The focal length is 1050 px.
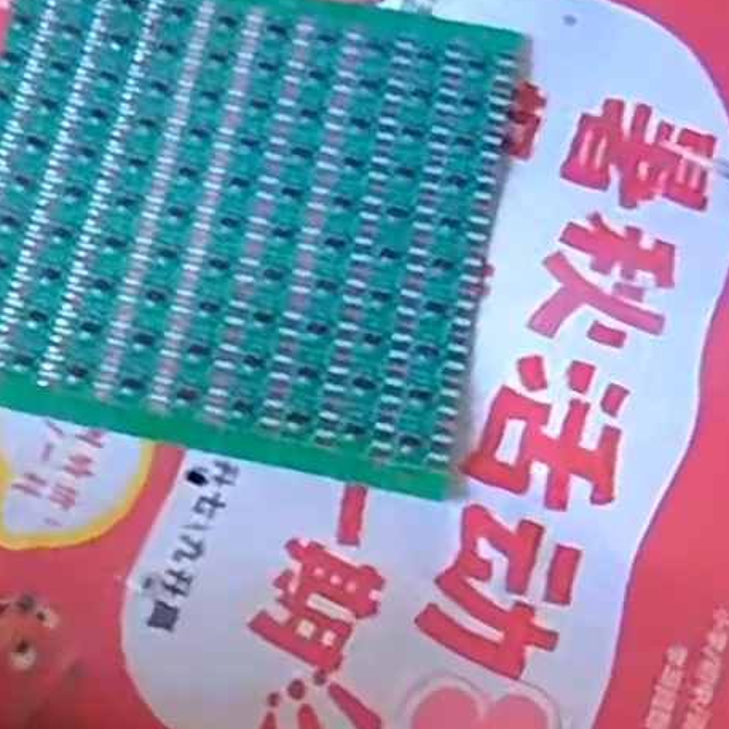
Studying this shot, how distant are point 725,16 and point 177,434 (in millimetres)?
139

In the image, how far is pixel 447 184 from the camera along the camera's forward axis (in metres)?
0.201

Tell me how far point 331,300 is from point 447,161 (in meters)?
0.036

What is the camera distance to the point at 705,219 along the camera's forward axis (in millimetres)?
206

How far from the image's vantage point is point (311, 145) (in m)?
0.200

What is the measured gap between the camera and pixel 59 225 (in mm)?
192

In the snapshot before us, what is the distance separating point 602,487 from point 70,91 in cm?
12.4

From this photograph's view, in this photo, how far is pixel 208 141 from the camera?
199 mm

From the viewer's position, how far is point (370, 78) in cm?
20.5

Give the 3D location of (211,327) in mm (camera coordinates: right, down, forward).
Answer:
(-28, -7, 189)

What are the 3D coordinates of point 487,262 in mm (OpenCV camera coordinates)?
(22, -19, 197)

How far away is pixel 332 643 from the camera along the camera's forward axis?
17.5 centimetres

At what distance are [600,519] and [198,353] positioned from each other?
0.076 meters

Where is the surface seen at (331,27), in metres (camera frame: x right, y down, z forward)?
(-0.007, -0.067, 0.208)

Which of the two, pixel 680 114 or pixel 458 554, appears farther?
pixel 680 114

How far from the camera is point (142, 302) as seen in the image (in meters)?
0.189

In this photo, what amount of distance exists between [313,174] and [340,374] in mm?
40

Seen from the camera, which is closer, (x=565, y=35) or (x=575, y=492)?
(x=575, y=492)

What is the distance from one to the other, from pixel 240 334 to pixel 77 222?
0.038 metres

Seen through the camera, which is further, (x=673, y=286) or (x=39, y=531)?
(x=673, y=286)

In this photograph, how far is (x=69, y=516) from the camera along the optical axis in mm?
179
